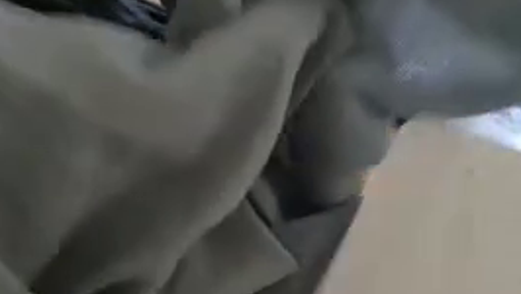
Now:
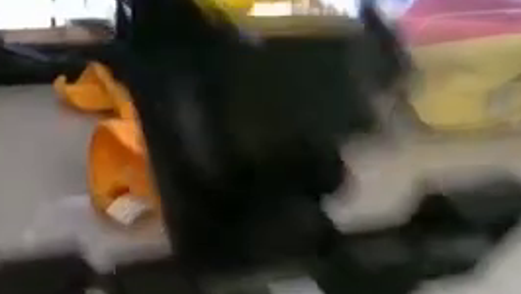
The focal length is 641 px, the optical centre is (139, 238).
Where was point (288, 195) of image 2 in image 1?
out of view
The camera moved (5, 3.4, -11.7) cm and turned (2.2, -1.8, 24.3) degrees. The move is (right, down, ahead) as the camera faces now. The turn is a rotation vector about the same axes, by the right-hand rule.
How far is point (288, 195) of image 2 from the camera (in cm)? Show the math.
In image 1: out of view, so can't triangulate
Depth ≈ 19.3 cm
